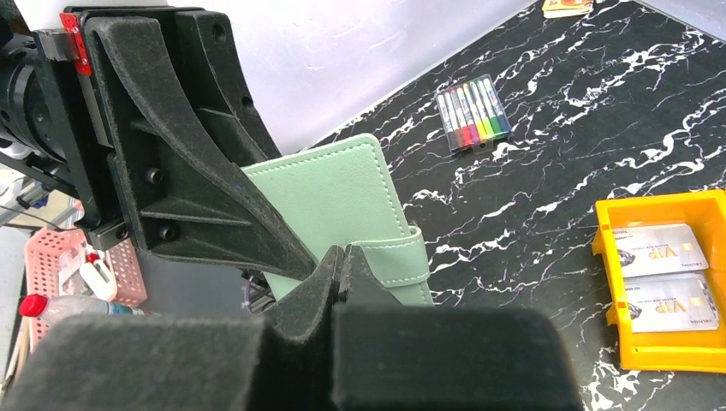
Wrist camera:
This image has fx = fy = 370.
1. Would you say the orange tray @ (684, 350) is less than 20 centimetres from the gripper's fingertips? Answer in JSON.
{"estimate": false}
